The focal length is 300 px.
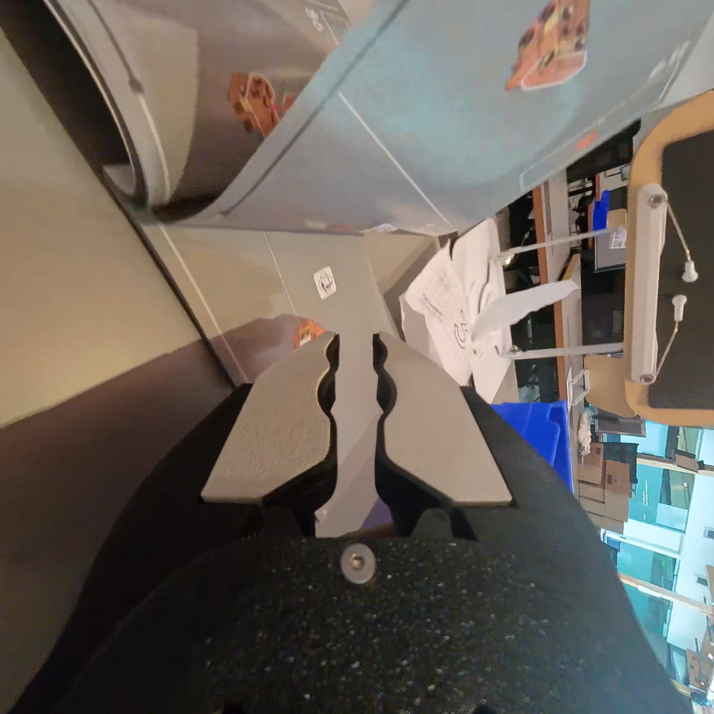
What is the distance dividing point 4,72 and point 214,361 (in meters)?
0.107

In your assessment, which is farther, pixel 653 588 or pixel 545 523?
pixel 653 588

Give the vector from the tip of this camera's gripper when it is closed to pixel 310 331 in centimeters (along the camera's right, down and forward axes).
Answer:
(-2.7, -0.6, 3.1)

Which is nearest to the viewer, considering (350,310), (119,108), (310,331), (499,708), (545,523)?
(499,708)

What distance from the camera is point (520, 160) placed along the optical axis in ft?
0.402

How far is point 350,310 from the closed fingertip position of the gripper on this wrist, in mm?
61

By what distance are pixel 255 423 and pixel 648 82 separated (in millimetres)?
184

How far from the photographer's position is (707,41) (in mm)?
4767

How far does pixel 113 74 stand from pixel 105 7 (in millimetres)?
17

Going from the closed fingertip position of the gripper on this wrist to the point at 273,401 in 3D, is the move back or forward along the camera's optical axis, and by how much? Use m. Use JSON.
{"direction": "back", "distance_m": 0.056}

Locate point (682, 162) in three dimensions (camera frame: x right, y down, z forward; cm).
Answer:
(30.5, -18.2, 28.1)

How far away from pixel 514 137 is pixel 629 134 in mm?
2634

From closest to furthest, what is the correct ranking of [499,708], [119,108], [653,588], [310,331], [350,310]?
[499,708] < [119,108] < [310,331] < [350,310] < [653,588]

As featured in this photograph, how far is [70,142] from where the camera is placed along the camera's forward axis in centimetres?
10.0

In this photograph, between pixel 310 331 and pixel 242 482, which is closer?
pixel 242 482

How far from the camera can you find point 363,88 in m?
0.071

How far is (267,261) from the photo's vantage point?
151 millimetres

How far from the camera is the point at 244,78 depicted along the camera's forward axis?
0.104 m

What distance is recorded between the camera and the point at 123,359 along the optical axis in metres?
0.112

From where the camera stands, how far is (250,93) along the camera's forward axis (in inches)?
4.19

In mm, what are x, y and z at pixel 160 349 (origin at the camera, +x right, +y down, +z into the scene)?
(-79, -3, 121)

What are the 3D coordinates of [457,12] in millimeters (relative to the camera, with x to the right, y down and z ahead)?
(21, -71, 61)

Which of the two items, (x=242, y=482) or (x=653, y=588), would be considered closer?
(x=242, y=482)

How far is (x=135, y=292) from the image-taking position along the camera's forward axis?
11.4cm

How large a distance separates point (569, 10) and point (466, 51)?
24mm

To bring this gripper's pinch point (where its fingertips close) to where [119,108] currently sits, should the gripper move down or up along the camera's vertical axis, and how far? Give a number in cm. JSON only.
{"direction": "up", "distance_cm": 5.7}

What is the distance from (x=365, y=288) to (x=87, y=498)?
0.177m
